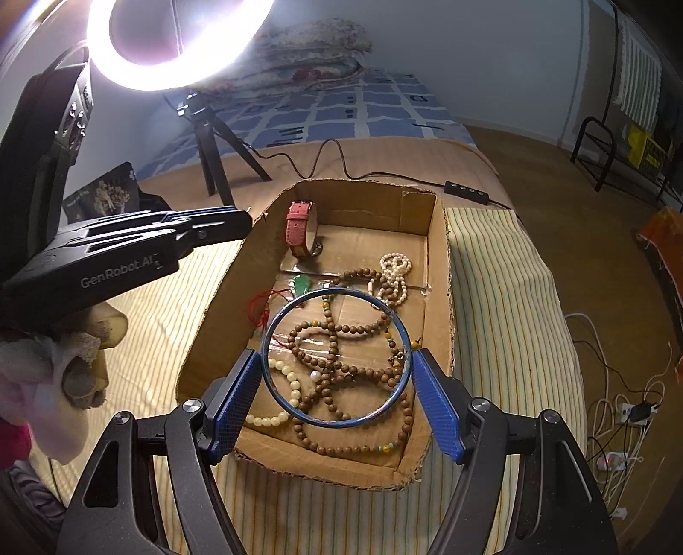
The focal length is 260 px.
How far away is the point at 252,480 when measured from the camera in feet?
0.53

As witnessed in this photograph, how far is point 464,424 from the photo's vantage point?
2.58 inches

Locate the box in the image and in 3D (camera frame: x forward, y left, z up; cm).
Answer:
[447, 298], at (17.7, -8.0, -1.0)

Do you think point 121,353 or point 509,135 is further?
point 509,135

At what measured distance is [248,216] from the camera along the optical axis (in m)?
0.15

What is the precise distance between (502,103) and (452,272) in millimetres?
1646

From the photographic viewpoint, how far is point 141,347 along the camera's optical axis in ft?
0.80

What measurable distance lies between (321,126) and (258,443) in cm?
64.7

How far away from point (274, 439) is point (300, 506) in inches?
2.40

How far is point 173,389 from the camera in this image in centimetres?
21.2

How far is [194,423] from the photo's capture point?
6.6 cm

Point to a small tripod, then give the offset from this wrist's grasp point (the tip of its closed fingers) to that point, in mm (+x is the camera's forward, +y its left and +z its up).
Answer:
(208, 141), offset (157, 174, 228)

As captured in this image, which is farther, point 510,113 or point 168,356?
point 510,113

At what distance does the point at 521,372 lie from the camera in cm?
18.7

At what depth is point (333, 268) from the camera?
26.8cm

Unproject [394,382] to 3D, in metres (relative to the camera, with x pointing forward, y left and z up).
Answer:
(0.193, -0.045, -0.077)

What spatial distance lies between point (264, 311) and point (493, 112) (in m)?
1.76

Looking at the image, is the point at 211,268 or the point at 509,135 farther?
the point at 509,135

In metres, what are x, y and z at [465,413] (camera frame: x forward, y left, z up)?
(0.069, -0.041, -0.041)

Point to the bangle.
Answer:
[337,359]
